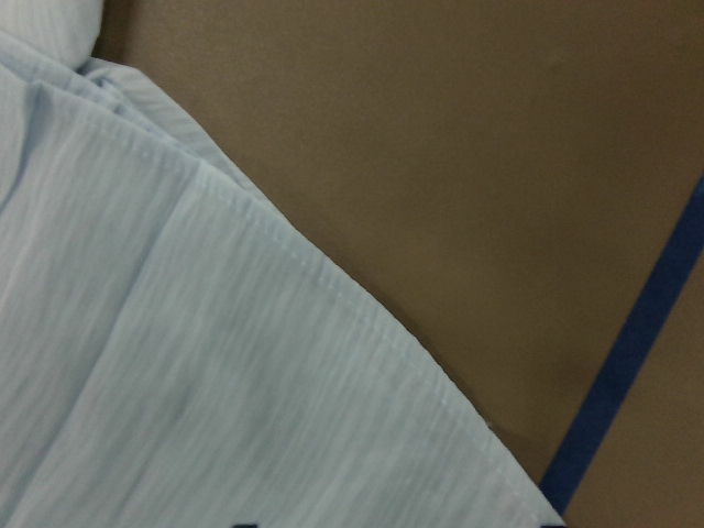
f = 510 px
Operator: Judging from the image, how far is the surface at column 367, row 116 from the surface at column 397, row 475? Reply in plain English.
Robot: It comes to 11.1 cm.
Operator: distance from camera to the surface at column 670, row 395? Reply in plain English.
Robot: Looks like 14.8 cm.
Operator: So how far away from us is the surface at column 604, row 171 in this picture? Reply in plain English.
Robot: Maybe 15.3 cm.
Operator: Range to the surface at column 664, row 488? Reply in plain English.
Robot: The depth is 14.7 cm.
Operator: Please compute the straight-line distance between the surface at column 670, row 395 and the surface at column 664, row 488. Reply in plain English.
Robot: My estimate is 2.7 cm.
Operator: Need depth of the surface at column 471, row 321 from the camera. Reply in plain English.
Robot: 15.6 cm.
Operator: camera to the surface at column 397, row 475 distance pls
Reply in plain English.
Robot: The camera is 15.2 cm from the surface at column 397, row 475.
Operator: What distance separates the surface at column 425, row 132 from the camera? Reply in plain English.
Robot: Roughly 16.0 cm.
